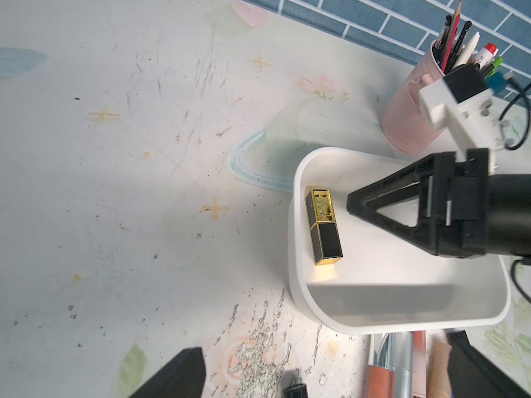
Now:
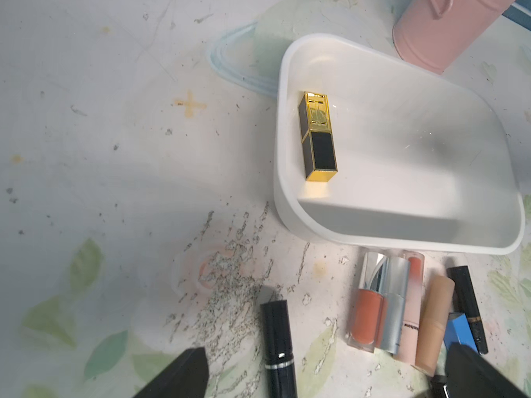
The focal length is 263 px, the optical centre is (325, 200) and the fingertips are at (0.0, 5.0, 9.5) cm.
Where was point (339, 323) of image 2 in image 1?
out of view
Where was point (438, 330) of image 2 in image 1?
out of view
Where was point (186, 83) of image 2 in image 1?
[211, 190]
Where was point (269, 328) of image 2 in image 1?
out of view
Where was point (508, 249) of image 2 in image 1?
[499, 317]
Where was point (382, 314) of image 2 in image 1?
[391, 388]
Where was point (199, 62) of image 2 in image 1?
[221, 170]
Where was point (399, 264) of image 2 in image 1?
[403, 337]
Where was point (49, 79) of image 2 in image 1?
[102, 203]
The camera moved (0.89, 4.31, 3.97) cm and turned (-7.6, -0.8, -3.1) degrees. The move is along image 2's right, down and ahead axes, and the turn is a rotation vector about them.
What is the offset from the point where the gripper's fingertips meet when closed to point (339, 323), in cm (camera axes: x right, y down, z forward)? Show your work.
Same point in image 1: out of view, so can't triangulate
Estimated depth ≈ 22.2 cm
Right of the camera ≈ 1.2 cm
Down from the camera ≈ 9.7 cm
From the fingertips = (right, down, depth) - fingertips = (1.2, 9.7, 22.2) - (0.0, 5.0, 9.5) = (1.2, 4.7, 12.7) cm
Is that point where the fingertips would close? no
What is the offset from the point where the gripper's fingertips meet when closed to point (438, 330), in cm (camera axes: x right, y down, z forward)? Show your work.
Same point in image 1: out of view, so can't triangulate
Estimated depth ≈ 23.7 cm
Right of the camera ≈ 10.2 cm
Down from the camera ≈ 10.9 cm
From the fingertips = (right, down, depth) - fingertips = (10.2, 10.9, 23.7) - (0.0, 5.0, 9.5) = (10.2, 5.9, 14.2) cm
Is that point where the fingertips would close? no
